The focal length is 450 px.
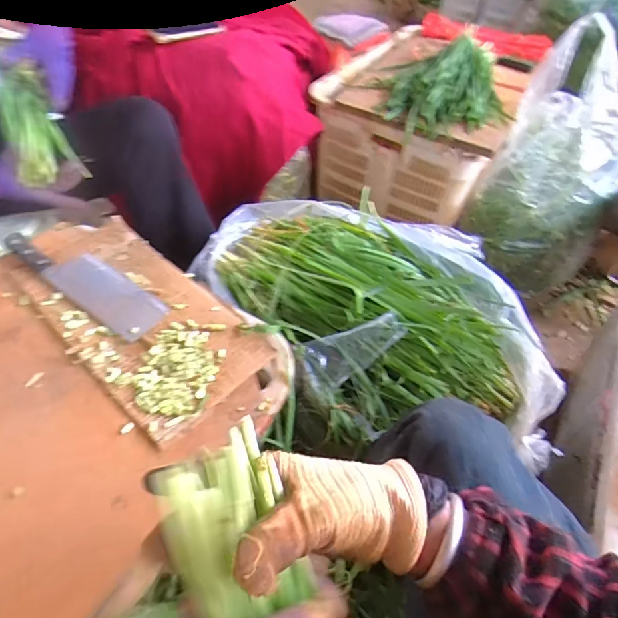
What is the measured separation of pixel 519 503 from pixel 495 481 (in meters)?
0.03

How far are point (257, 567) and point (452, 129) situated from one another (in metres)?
0.90

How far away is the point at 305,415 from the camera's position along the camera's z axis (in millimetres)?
637

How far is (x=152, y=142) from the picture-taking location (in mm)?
752

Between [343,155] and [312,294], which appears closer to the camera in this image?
[312,294]

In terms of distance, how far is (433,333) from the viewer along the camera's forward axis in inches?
24.32

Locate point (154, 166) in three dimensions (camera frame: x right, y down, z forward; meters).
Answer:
(-0.267, -0.245, 0.772)

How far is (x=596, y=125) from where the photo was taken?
0.88m

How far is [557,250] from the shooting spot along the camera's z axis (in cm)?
100.2

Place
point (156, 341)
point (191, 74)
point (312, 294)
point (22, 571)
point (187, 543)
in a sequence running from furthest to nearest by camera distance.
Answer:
point (191, 74) > point (312, 294) > point (156, 341) > point (22, 571) > point (187, 543)

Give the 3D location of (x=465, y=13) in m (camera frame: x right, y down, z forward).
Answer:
(0.736, -1.392, 2.111)

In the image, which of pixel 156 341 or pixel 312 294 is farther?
pixel 312 294

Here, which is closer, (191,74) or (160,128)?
(160,128)

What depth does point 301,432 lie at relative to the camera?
64.2 centimetres

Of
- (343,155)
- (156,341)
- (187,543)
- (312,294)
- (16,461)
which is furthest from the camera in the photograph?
(343,155)

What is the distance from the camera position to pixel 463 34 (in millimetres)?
1082

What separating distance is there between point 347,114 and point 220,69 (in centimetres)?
29.3

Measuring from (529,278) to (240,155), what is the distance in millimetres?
721

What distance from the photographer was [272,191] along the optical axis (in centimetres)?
111.4

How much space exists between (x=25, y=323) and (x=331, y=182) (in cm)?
84.1

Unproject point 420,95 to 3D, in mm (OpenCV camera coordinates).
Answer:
(233, -447, 937)

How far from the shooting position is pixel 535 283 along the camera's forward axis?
1.06m

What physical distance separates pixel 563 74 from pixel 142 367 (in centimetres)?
96.3
